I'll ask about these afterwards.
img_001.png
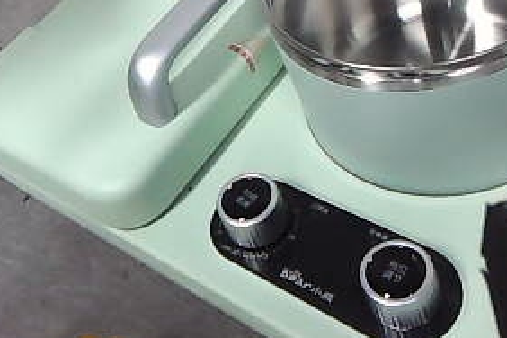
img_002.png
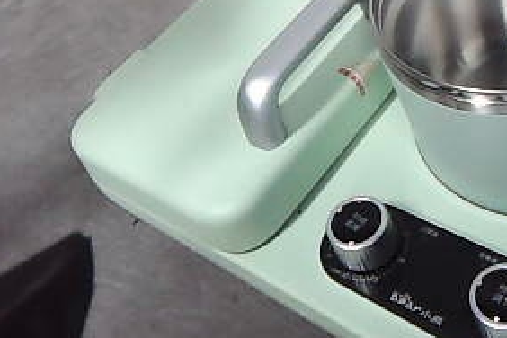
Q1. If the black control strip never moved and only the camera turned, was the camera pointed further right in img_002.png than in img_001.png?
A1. no

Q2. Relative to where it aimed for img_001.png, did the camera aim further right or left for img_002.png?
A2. left

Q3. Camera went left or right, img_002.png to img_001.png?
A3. right

